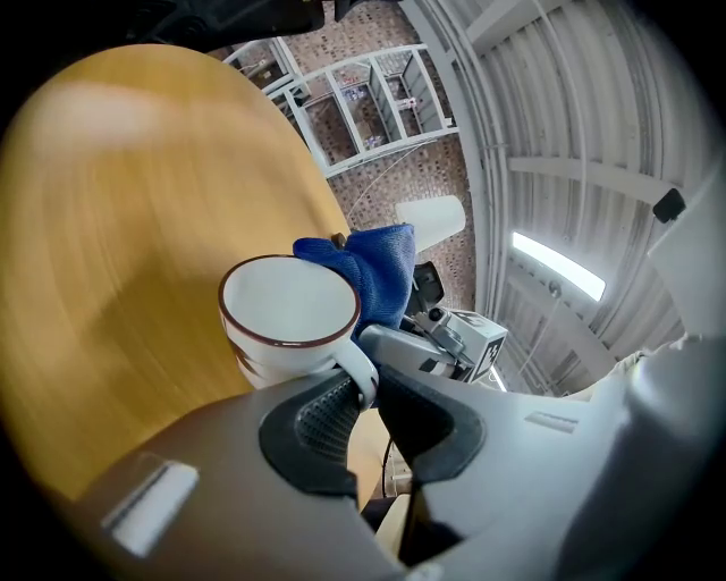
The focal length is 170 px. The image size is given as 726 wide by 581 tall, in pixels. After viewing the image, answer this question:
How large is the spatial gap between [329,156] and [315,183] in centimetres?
180.1

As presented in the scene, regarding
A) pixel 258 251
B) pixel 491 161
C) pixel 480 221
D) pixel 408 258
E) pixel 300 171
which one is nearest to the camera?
pixel 408 258

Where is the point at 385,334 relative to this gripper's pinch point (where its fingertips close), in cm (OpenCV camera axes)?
(0.6, -1.8, 1.0)

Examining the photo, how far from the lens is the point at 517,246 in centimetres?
156.1

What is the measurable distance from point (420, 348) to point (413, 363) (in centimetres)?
1.4

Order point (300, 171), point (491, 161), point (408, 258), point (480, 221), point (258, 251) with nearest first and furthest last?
1. point (408, 258)
2. point (258, 251)
3. point (300, 171)
4. point (491, 161)
5. point (480, 221)

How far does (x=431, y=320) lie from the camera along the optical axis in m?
0.20

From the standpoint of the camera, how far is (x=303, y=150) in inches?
19.45

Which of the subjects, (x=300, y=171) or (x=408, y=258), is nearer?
(x=408, y=258)

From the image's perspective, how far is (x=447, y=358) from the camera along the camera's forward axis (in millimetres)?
149

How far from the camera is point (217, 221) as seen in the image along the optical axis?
0.438ft

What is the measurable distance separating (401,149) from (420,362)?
94.10 inches

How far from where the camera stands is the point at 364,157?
1.35 metres

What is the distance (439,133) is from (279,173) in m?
1.76

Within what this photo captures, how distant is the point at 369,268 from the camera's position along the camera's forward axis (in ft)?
0.40

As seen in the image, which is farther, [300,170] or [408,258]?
[300,170]

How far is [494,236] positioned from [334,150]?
2.50 metres

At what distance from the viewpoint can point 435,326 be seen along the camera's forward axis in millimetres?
187

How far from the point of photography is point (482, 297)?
10.356 ft

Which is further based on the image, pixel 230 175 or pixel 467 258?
pixel 467 258

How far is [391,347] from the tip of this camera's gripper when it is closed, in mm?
18

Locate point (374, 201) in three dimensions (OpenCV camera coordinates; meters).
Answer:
(0.127, -1.116, 2.151)

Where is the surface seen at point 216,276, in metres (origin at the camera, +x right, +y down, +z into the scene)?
(-0.131, -0.008, 0.123)

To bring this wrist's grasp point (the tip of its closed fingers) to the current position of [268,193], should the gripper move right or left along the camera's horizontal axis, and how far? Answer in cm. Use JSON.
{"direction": "left", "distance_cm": 16.5}

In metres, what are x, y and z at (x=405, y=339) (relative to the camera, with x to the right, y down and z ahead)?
(0.030, 0.042, 0.125)

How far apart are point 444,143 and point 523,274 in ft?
7.50
